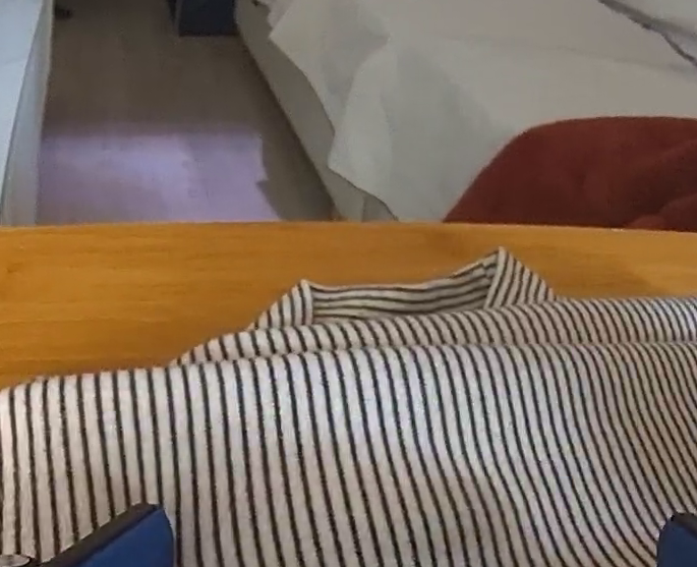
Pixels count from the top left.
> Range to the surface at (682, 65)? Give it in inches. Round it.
44 inches
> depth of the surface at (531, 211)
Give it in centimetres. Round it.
63 centimetres
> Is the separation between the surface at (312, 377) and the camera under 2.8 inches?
no
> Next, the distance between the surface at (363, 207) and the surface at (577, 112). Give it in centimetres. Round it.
45 centimetres
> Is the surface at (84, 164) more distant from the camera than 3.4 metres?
no
